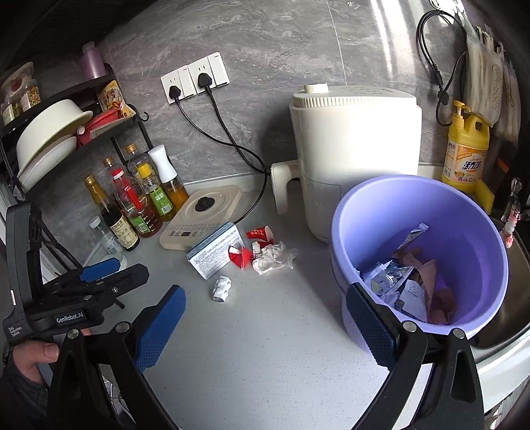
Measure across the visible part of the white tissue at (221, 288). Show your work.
Physical size: about 4.4 cm
Opposite edges: (217, 301), (226, 276)
Size in the image = sqrt((226 - 217)^2 + (301 - 276)^2) = 27 px
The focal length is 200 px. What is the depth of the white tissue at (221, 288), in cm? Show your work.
Distance = focal length * physical size / size in the image = 200 * 4.4 / 27 = 32.6 cm
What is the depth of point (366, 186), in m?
0.200
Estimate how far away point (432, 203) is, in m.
0.188
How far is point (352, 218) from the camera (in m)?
0.199
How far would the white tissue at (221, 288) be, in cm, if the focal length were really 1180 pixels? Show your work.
Distance = focal length * physical size / size in the image = 1180 * 4.4 / 27 = 192.3 cm
